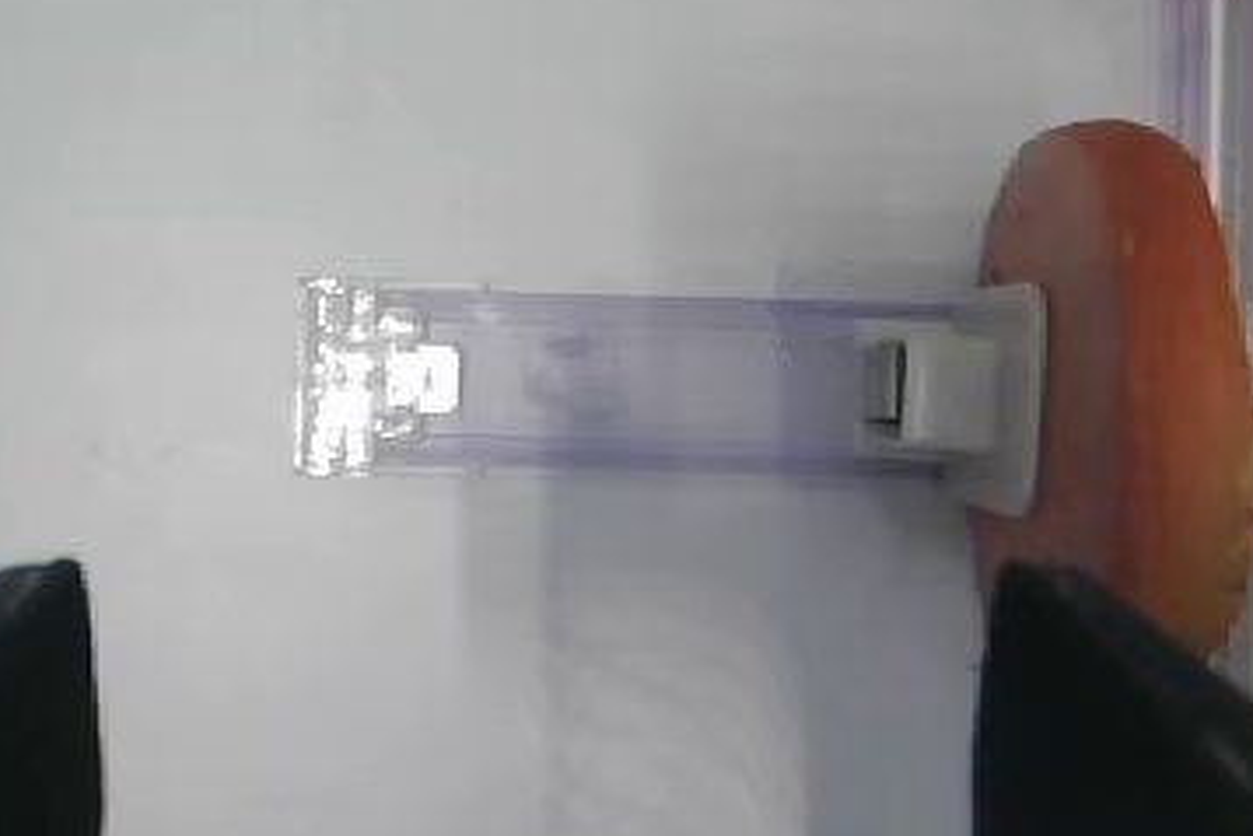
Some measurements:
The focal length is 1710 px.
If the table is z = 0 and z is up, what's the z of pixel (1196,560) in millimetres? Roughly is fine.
95mm
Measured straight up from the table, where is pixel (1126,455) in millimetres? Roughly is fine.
93mm
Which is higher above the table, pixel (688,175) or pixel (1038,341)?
pixel (1038,341)
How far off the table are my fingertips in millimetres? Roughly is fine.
213mm
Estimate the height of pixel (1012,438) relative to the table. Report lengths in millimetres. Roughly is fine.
53mm
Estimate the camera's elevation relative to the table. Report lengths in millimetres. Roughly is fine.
335mm
